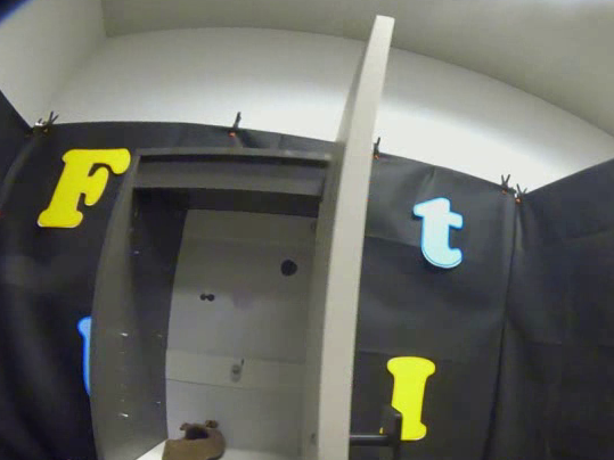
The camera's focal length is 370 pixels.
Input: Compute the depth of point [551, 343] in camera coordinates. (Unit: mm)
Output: 810 mm.
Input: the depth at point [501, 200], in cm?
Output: 115.8 cm.
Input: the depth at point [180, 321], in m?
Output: 0.770 m.
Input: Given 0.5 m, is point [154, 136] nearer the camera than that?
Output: Nope.
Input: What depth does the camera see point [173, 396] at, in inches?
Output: 27.9 in.
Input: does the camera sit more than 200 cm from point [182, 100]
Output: Nope.
